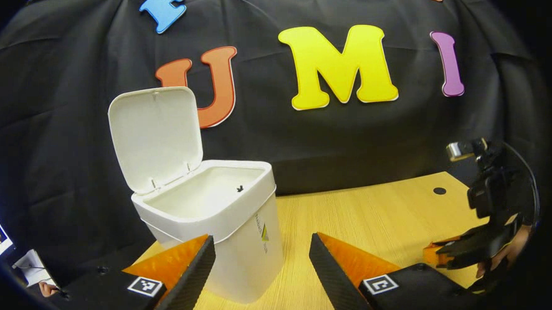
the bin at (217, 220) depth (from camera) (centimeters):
21
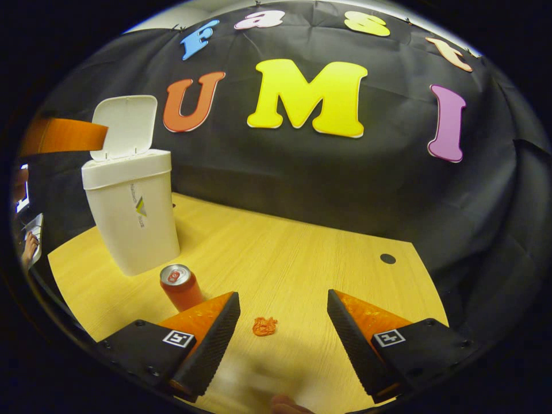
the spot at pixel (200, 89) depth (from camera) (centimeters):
56
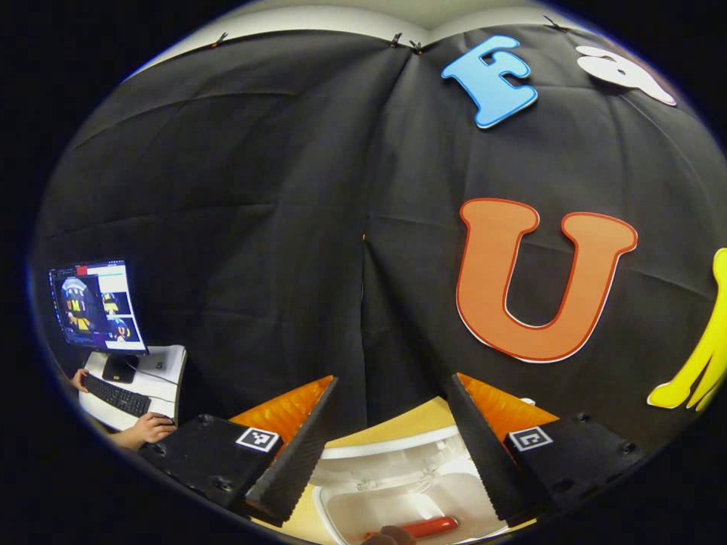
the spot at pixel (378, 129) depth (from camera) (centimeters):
55
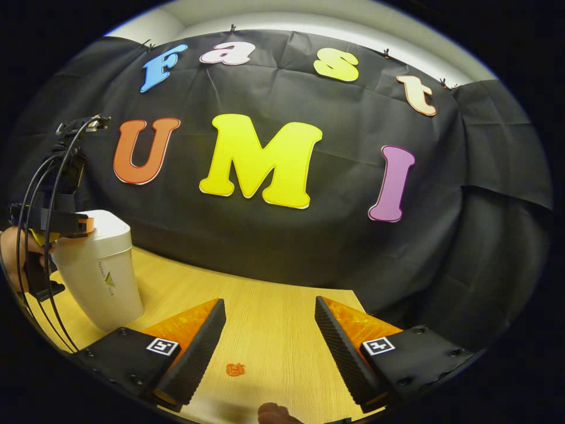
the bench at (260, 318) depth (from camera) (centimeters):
46
